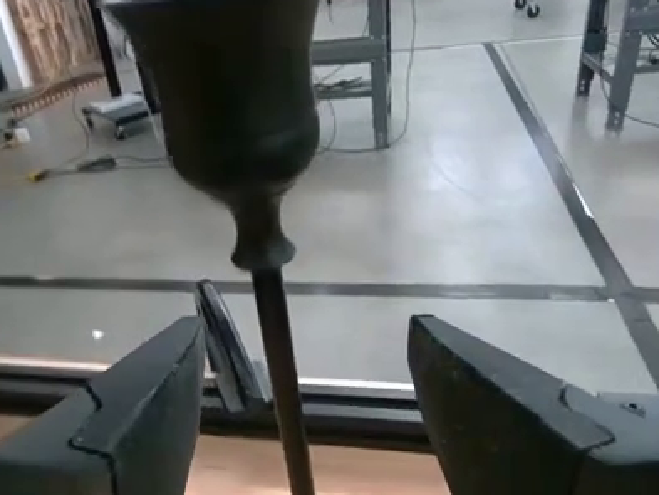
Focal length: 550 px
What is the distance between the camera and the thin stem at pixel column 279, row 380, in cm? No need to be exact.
11
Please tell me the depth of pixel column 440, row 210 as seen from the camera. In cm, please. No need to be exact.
226
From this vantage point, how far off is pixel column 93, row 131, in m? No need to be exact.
3.55
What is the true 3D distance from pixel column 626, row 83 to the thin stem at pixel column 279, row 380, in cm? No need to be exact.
321
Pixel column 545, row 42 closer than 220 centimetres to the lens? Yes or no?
no
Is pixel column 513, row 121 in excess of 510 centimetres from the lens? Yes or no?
no
